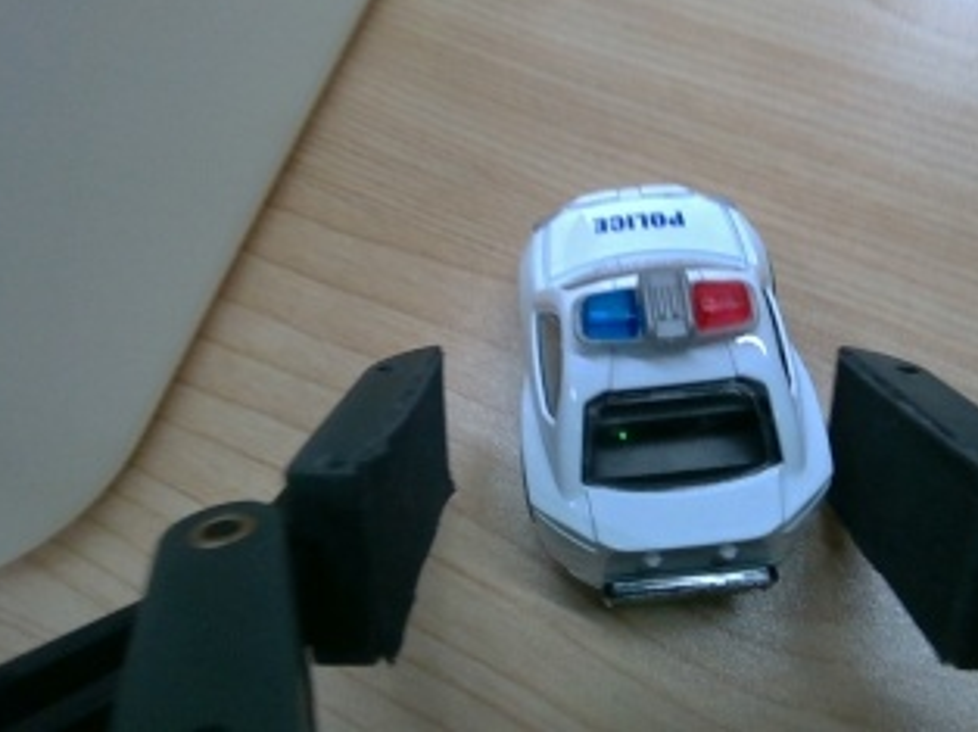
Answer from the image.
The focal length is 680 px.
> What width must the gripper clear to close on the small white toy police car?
approximately 0.039 metres
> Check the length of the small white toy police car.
approximately 0.059 metres
